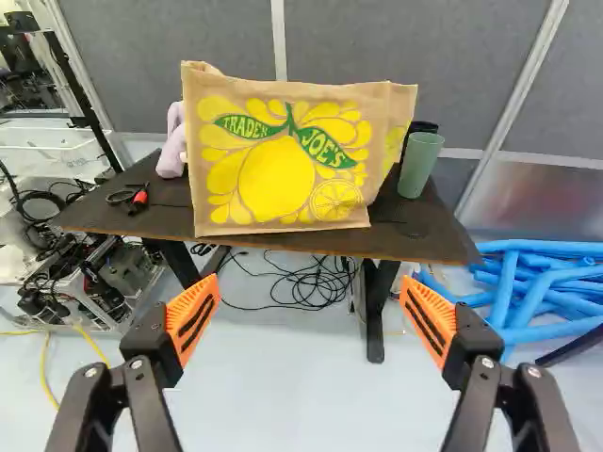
1. From this vantage point, how far off is the bag at <284, 180>, in millimetres?
Roughly 513 mm.
2. Nearer to camera: the cup at <419, 165>, or the table at <424, 247>?
The table.
3. Of the spot at pixel <498, 298> and the spot at pixel <100, 314>, which one is farther from the camera?
The spot at pixel <498, 298>.
4. What's the distance from my viewpoint to the spot at pixel <388, 16>, in millimetres?
Roughly 706 mm.
5. Report the point-to-point distance between the cup at <419, 165> and the spot at pixel <388, 16>. Use millimetres.
Roughly 513 mm.
6. Out of the spot at pixel <463, 431> and the spot at pixel <126, 25>, which one is the farther away?
The spot at pixel <126, 25>.
